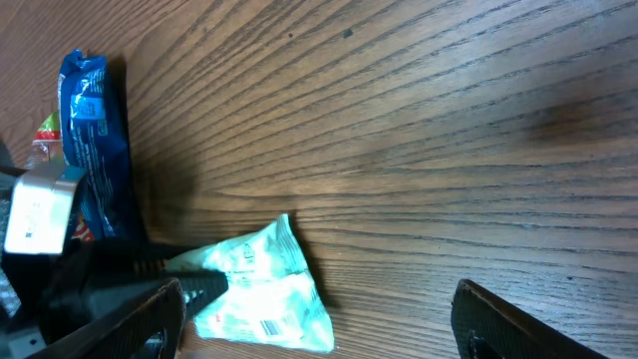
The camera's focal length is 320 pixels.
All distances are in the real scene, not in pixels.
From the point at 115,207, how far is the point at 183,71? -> Roughly 14.4 cm in a straight line.
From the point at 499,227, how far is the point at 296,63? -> Roughly 12.7 cm in a straight line.
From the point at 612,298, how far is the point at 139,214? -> Roughly 33.6 cm in a straight line.
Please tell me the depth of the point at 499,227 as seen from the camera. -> Estimated at 14.2 cm.
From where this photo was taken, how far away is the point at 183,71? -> Estimated at 22.0 cm.
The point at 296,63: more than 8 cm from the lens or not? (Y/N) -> Y
